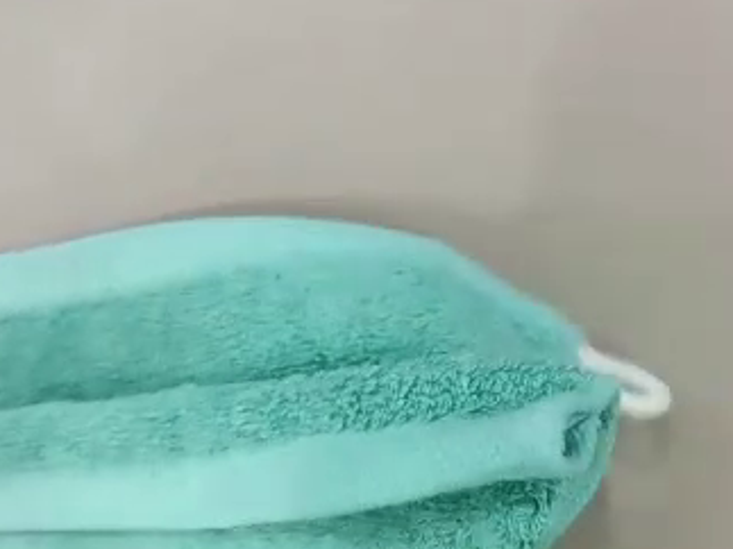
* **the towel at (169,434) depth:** 22 cm
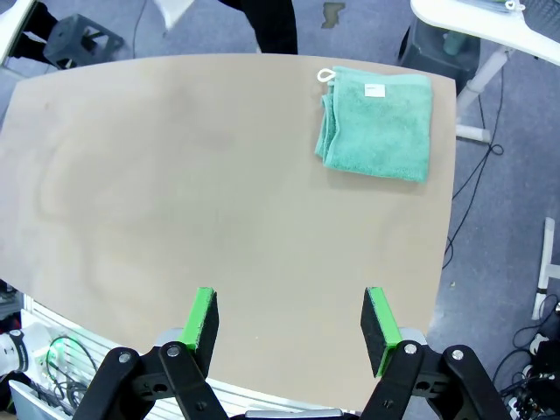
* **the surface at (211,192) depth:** 53 cm
